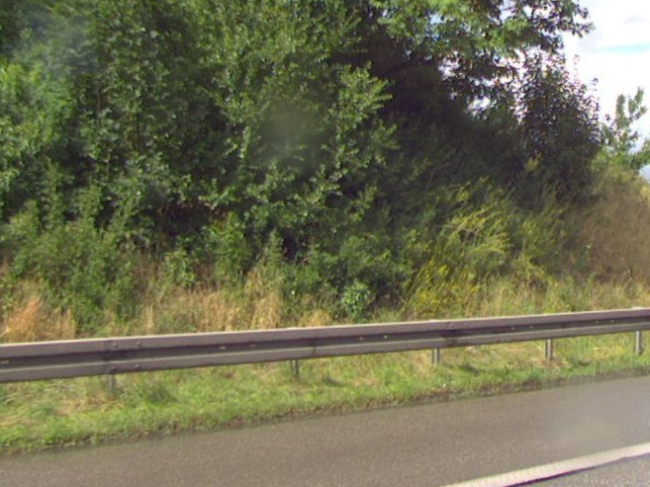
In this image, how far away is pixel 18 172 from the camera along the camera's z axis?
41.3ft

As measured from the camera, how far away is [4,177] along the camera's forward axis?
12367mm

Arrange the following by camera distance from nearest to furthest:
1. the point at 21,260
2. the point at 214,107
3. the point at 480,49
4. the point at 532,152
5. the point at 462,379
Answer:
1. the point at 462,379
2. the point at 21,260
3. the point at 214,107
4. the point at 480,49
5. the point at 532,152

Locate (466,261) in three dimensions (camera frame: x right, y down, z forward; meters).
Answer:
(2.42, 0.29, 16.57)

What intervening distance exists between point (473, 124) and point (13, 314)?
509 inches

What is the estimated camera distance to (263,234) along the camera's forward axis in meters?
14.5

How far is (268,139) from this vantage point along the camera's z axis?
14.8m

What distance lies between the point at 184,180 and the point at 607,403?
23.9 feet

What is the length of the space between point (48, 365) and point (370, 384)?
10.9ft

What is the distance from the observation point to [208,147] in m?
14.7

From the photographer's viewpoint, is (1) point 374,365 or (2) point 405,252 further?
(2) point 405,252

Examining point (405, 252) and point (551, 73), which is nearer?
point (405, 252)

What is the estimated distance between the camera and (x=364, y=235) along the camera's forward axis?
14.4 meters

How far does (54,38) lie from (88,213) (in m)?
2.32

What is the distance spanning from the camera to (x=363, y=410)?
31.2 ft

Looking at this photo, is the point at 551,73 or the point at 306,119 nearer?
the point at 306,119

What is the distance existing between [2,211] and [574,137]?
1360 centimetres

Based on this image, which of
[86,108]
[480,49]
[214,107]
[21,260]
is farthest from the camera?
[480,49]

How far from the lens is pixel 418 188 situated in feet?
56.7

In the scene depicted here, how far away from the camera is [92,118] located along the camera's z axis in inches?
538

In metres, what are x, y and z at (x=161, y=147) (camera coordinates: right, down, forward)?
(-2.26, -1.30, 13.98)

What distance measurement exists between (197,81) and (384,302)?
13.9ft

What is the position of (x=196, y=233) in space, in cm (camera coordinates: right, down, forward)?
(-186, -14, 1452)
